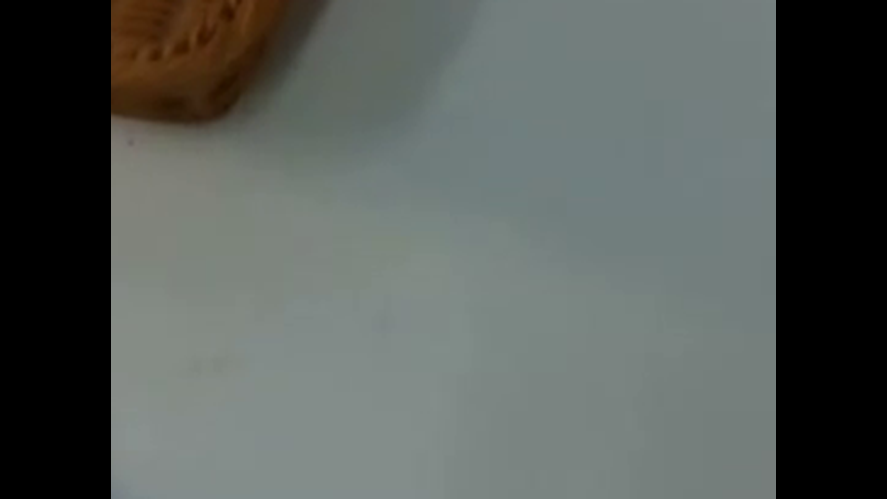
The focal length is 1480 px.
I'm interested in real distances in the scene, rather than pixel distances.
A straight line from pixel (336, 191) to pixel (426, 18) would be 7.6 centimetres long.
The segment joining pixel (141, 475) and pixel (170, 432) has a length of 1.7 centimetres.
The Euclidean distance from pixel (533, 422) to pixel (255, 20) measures 14.9 centimetres.
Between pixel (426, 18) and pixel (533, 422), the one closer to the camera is pixel (533, 422).
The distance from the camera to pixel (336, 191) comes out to 50.2 centimetres.
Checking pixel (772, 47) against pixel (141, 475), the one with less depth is pixel (141, 475).
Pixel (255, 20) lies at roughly 46.3 centimetres from the camera.
